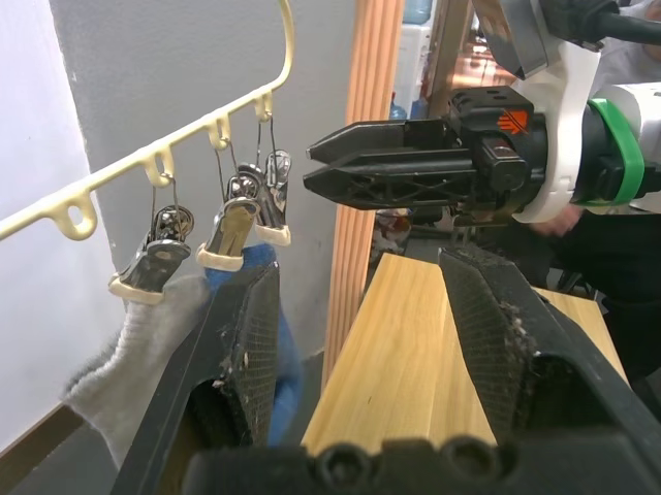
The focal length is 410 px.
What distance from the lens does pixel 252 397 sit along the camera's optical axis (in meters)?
0.073

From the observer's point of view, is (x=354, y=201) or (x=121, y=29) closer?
(x=354, y=201)

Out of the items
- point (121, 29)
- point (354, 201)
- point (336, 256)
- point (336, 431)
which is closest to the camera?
point (354, 201)

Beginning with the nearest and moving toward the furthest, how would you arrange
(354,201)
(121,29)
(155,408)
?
(155,408)
(354,201)
(121,29)

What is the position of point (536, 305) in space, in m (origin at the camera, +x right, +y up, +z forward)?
(0.036, -0.011, 0.072)

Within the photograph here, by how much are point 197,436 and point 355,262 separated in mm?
415

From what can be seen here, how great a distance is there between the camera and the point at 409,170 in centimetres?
16.3

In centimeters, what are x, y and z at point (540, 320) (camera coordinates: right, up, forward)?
(3.5, -1.3, 6.9)

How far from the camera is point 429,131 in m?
0.205

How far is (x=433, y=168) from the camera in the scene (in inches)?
6.43

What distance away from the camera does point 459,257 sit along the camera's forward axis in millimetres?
95

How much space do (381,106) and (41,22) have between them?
2.234 ft

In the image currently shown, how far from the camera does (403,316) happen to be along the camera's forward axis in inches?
18.01

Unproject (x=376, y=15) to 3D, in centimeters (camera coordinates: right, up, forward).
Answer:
(3.8, 20.1, 35.7)

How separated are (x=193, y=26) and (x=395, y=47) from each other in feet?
1.418

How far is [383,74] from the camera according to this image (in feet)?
1.271

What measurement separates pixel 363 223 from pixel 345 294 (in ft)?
0.306

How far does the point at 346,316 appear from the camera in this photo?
1.667 ft

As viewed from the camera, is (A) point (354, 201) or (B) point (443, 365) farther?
(B) point (443, 365)

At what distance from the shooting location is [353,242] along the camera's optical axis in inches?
18.37

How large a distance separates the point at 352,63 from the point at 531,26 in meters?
0.258

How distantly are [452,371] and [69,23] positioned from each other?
0.829 m

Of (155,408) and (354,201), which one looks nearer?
(155,408)
